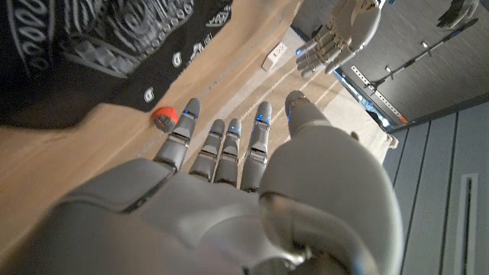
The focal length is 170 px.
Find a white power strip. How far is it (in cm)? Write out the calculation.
Pixel: (277, 52)
Edge pixels: (263, 68), (284, 44)
Size in the image = √((284 − 263)² + (68 − 44)²) = 32 px
Actual size ≈ 15.4 cm
Distance from the camera = focal length × actual size / size in the image = 170 × 15.4 / 32 = 81.8 cm
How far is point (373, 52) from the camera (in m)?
1.59
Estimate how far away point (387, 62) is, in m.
1.57
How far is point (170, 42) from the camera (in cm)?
21.2
